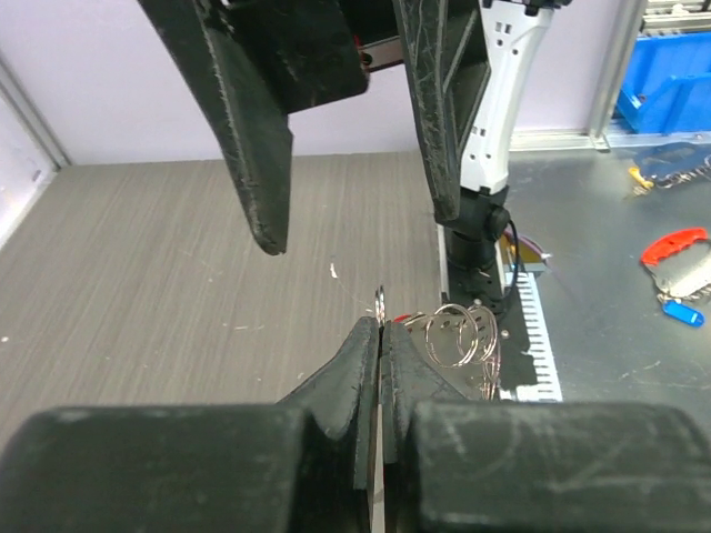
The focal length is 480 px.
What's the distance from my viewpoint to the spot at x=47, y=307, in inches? 28.0
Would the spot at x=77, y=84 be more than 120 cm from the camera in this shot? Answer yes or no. No.
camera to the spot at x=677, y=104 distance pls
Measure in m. 0.777
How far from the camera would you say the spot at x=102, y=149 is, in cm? 95.0
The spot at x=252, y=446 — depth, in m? 0.033
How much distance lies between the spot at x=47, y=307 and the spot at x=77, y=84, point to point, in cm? 40.1
